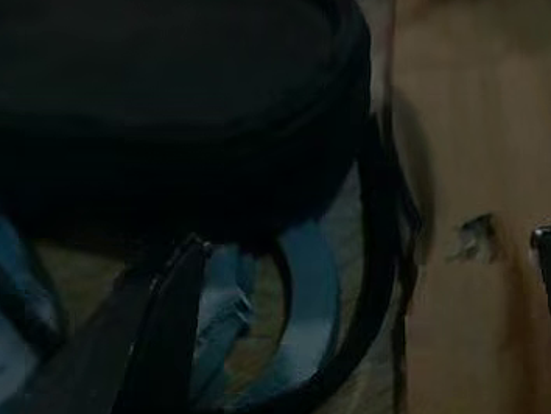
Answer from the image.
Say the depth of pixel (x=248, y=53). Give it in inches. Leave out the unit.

5.6

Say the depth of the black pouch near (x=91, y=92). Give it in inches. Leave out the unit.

5.5

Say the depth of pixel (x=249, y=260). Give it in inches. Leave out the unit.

5.6

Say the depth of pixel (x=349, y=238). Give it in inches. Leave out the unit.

5.8

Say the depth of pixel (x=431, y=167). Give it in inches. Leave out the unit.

5.8

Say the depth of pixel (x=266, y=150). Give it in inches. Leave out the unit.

4.8

